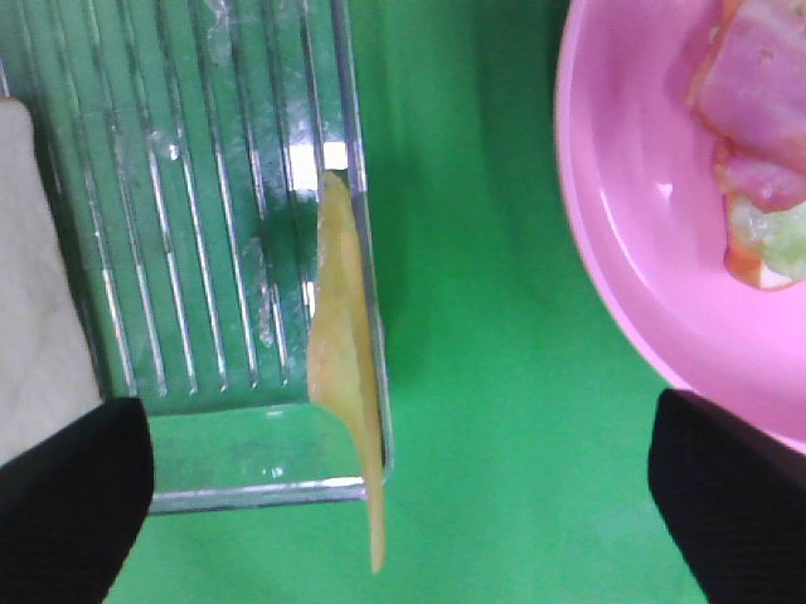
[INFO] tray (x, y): 190,251
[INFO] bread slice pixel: 32,291
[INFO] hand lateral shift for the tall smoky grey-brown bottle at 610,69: no tall smoky grey-brown bottle visible
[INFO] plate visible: yes
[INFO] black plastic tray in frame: no
